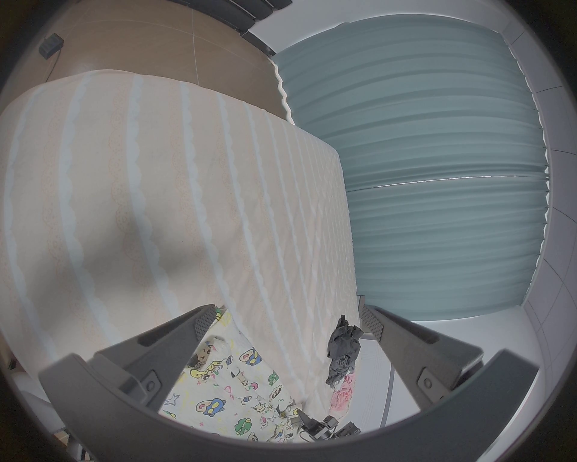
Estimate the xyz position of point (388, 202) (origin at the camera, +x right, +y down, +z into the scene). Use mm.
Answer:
(907, -260, 1249)

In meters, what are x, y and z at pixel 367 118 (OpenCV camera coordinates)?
(0.688, -0.972, 1.081)

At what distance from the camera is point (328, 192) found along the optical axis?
2.409ft

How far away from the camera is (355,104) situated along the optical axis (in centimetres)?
107.5

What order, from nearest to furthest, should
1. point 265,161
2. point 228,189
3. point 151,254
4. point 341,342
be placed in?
point 151,254, point 228,189, point 265,161, point 341,342

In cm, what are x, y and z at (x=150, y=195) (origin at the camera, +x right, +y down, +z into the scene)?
(-15.4, -4.0, 13.7)

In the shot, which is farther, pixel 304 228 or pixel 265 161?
pixel 304 228

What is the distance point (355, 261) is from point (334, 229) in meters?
1.04

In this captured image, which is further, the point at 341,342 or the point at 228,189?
the point at 341,342

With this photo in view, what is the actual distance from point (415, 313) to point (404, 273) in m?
0.66

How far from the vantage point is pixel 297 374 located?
0.36 meters

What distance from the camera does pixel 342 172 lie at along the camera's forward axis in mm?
1112

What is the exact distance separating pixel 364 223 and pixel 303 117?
1219 millimetres

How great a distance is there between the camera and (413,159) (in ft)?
3.33

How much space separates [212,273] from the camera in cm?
20.2

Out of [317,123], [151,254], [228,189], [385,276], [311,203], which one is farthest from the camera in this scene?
[385,276]

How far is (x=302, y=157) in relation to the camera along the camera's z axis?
50.6 cm

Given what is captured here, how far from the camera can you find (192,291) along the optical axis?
6.77 inches

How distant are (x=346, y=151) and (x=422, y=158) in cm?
67.7

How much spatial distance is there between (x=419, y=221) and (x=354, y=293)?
884 mm

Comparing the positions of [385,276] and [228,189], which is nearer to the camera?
[228,189]

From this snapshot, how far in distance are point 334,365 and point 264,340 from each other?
0.66 m

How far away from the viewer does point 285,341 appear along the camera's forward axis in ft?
1.09
